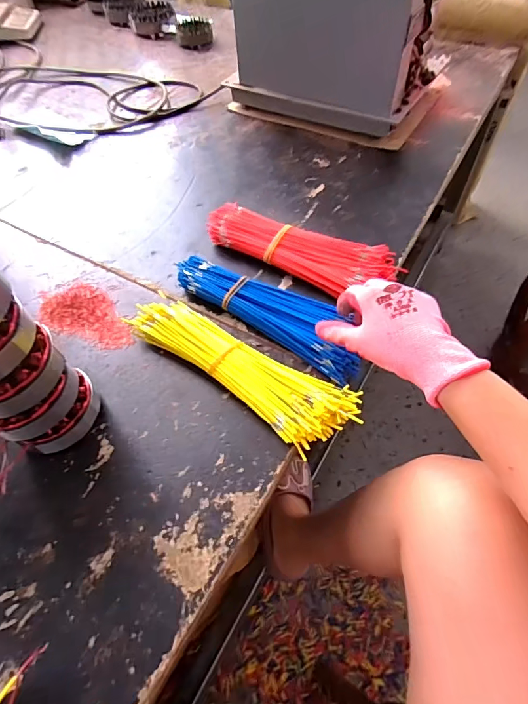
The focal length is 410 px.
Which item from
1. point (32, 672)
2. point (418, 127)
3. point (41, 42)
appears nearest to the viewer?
point (32, 672)

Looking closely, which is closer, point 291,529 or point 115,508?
point 115,508

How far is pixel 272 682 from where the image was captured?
737 millimetres

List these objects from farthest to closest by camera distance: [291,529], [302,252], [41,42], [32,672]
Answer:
[41,42] → [291,529] → [302,252] → [32,672]

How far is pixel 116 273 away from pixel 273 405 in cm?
29.8

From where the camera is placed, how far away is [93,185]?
67.5 centimetres

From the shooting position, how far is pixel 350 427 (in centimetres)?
100.6

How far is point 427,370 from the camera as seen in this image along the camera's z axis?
0.324m

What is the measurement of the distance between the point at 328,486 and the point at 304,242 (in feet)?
2.007

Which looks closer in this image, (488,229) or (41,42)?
(41,42)

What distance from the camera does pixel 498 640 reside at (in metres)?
0.311

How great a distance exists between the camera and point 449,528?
1.104 feet

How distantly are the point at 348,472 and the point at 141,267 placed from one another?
665mm

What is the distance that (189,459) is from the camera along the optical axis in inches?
15.79

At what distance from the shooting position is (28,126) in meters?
0.781

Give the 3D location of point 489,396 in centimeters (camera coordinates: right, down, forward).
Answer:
(16.9, 3.3, 30.4)

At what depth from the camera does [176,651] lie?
1.029ft

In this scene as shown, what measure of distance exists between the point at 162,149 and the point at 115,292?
0.341m

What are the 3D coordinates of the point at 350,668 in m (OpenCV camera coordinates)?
(0.157, 0.576, 0.741)

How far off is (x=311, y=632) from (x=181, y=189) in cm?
83.9

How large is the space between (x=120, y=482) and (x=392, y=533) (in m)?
0.271

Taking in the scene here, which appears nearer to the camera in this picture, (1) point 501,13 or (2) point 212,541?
(2) point 212,541

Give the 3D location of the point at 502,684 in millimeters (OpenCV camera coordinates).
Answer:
(180, 250, 306)
